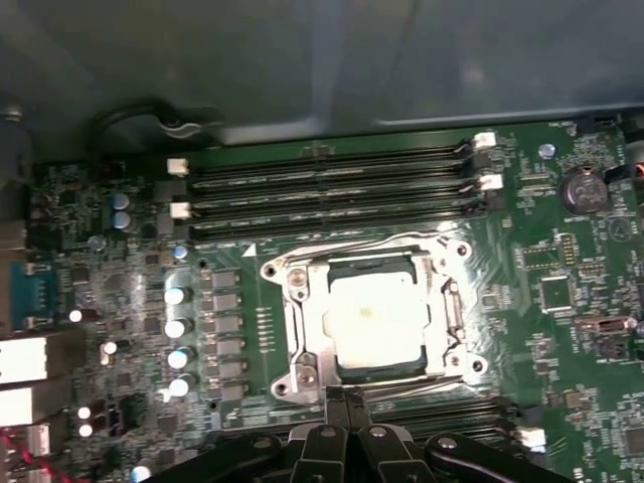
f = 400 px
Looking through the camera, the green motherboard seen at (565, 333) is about 19.4 cm away.
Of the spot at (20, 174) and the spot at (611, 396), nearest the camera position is the spot at (20, 174).
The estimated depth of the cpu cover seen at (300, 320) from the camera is 18.5 cm.
